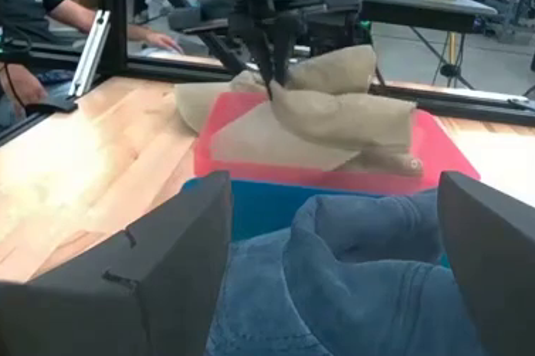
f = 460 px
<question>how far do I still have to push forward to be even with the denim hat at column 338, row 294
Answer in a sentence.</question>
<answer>The approach depth from the fingertips to the denim hat at column 338, row 294 is about 9.0 cm.</answer>
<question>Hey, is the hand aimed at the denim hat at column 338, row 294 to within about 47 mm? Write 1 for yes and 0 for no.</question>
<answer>0</answer>
